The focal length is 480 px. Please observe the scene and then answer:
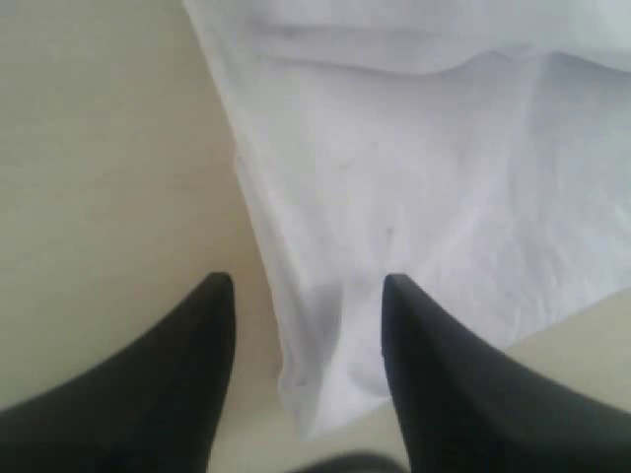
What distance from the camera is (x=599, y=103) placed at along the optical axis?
0.633ft

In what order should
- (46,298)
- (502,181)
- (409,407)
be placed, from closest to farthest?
(409,407)
(46,298)
(502,181)

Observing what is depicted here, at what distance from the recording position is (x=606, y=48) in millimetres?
191

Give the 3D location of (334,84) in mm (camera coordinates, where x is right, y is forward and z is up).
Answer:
(7, 160, 43)

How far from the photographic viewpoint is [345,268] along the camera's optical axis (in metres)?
0.161

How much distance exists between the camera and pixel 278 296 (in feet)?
0.513

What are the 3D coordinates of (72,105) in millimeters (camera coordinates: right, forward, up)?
(-67, 137, 30)

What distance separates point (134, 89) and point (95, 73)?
1.1cm

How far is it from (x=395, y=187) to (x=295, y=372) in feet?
0.231

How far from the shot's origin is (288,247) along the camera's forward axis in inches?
6.13

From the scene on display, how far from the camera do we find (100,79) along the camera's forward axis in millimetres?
139

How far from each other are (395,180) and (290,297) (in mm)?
53

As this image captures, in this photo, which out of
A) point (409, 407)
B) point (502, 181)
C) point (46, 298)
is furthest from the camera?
point (502, 181)

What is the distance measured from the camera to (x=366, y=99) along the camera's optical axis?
16.4 centimetres

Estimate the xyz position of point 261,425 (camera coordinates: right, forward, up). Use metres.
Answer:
(-0.017, 0.156, -0.067)

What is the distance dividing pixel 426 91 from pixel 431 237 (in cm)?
5.2

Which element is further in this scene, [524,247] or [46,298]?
[524,247]

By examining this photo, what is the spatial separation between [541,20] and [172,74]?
0.135 m

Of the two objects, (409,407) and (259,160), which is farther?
(259,160)

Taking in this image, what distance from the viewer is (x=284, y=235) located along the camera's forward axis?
0.508ft

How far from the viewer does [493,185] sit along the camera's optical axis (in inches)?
7.10

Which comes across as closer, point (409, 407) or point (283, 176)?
point (409, 407)

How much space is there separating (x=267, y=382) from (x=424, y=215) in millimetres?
78
